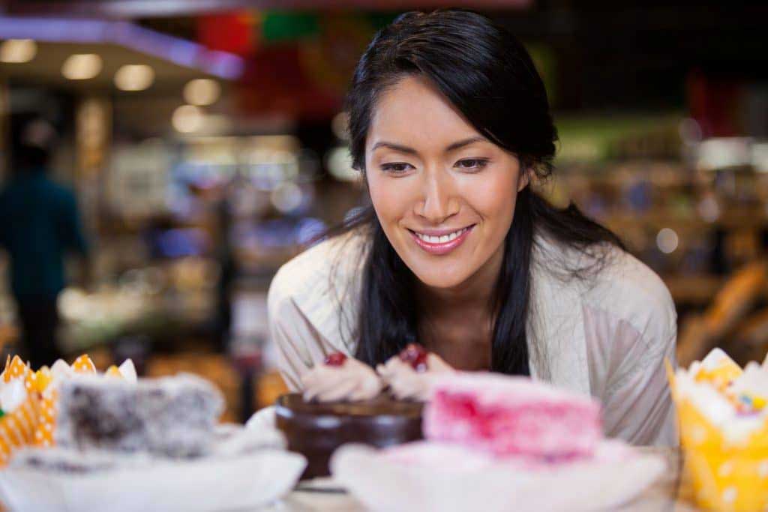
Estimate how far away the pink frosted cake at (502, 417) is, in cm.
108.5
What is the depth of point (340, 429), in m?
1.271
